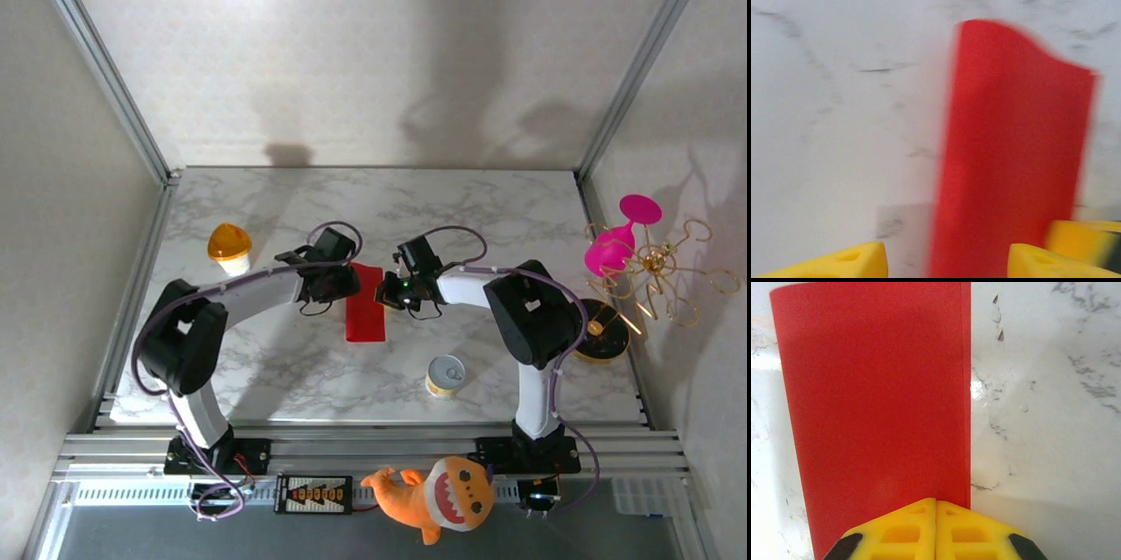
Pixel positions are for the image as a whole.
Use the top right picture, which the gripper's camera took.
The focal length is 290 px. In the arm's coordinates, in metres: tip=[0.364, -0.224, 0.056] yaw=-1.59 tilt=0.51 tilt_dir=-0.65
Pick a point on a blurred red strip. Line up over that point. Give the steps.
Blurred red strip: at (1005, 176)
Spot straight below the gripper: (917, 218)
Gap right in the image ~ 0.043 m
Gap up in the image ~ 0.021 m
Image right, in the arm's axes = (cos(yaw), sin(yaw)) = (cos(-1.59), sin(-1.59)) = (-0.019, -1.000)
Image up, in the arm's axes = (-sin(yaw), cos(yaw)) = (1.000, -0.019)
Move = gap right * image right + gap up * image up = 0.043 * (-0.019, -1.000) + 0.021 * (1.000, -0.019) = (0.020, -0.043) m
New position = tip + move = (0.364, -0.224) + (0.020, -0.043) = (0.384, -0.267) m
Length of the move = sqrt(0.020**2 + (-0.043)**2) = 0.047 m
Lined up before the move (within 0.02 m)? 0.047 >= 0.02, so no
